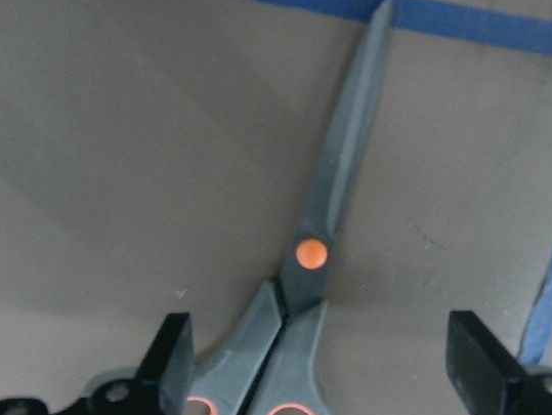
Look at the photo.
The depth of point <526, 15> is 14.9 centimetres.
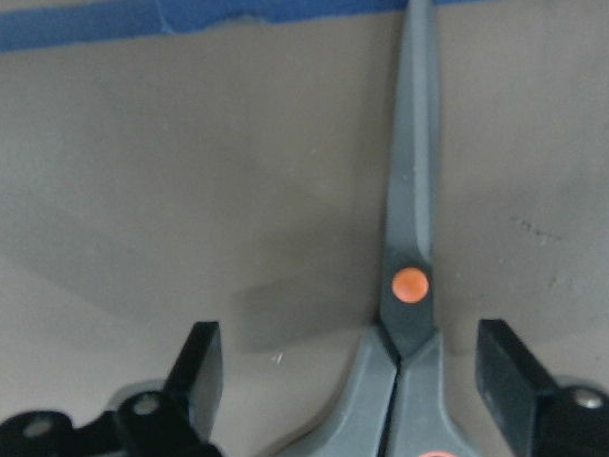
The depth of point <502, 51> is 13.8 centimetres.
